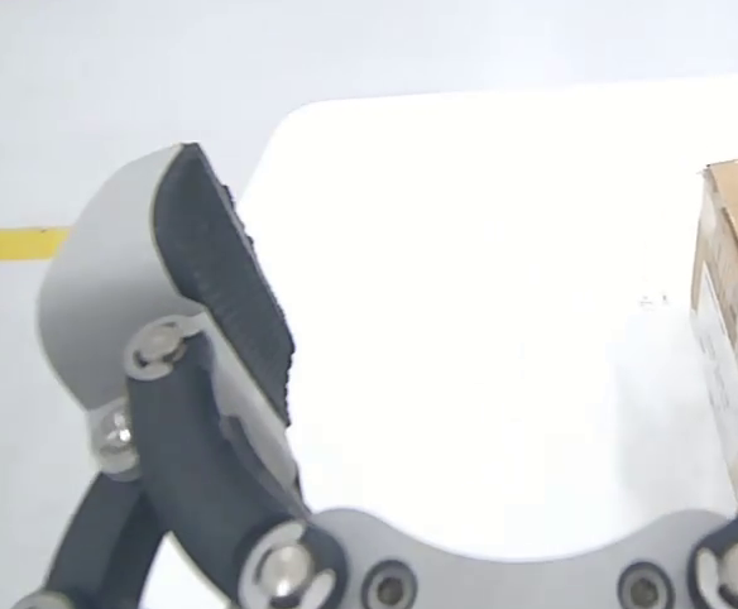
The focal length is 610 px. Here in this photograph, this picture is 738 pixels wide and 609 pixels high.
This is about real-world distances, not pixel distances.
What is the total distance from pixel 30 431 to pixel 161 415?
147.8 centimetres

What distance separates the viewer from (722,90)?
0.537 meters

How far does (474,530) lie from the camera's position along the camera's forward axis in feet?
1.391

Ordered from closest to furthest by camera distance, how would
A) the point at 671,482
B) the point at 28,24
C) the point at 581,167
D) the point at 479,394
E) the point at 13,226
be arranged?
the point at 671,482, the point at 479,394, the point at 581,167, the point at 13,226, the point at 28,24

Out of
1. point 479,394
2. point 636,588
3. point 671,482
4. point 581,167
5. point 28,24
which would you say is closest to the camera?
point 636,588

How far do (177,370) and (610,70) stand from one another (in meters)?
1.679

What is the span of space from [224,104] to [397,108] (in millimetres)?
1330

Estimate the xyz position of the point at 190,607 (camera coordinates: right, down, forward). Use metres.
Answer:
(-0.110, 0.190, 0.463)

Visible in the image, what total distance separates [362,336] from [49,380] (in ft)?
3.723

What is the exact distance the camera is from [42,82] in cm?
220.1

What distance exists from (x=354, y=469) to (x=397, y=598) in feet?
1.355

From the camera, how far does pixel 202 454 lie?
7.8cm

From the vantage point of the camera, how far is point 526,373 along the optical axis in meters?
0.465

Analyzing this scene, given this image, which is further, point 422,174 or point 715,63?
point 715,63

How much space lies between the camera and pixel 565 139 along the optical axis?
572 millimetres

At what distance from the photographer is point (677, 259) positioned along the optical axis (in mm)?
466

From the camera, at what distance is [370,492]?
461 mm

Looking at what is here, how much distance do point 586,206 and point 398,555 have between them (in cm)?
50.5

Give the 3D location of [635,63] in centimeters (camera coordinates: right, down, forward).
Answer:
(71.2, -64.4, 147.1)

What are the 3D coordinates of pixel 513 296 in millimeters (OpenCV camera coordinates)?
(118, -4, 501)

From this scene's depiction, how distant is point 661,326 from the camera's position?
44.4cm

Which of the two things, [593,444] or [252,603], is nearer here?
[252,603]

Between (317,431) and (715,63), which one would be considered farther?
(715,63)
